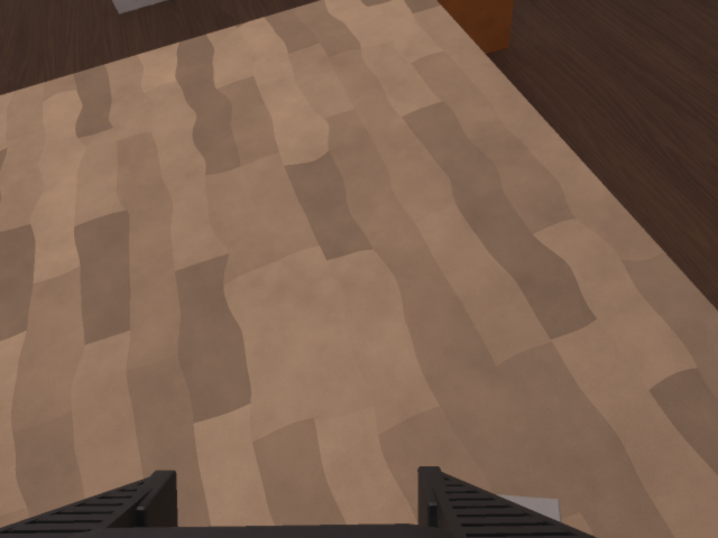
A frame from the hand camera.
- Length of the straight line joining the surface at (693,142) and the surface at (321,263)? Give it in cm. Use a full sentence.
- The Euclidean distance from the surface at (693,142) to the surface at (321,263) measures 134.5 cm.
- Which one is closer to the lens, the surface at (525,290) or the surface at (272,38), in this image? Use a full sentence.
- Comparing how far the surface at (525,290) and the surface at (272,38) are from the camera, the nearer is the surface at (525,290).
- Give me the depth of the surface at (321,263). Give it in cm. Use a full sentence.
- The camera sees the surface at (321,263) at a depth of 38.2 cm.
